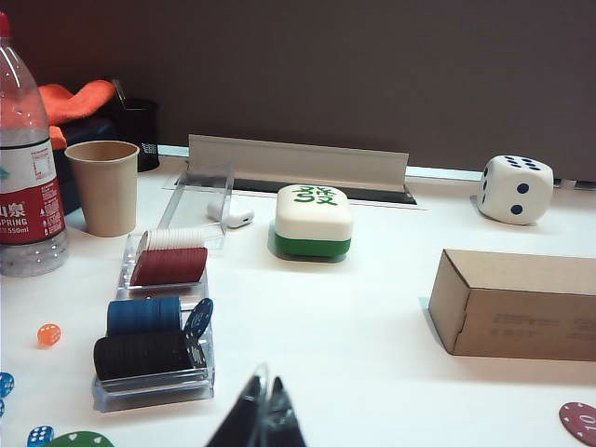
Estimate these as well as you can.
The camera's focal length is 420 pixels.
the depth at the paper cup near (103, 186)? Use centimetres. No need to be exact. Somewhere near 45 centimetres.
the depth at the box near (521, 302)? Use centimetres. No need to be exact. Somewhere near 34 centimetres.
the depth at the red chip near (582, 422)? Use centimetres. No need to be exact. Somewhere near 30 centimetres.
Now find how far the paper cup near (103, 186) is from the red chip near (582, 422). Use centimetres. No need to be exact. About 48 centimetres.
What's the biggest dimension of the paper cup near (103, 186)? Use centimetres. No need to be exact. It comes to about 11 centimetres.
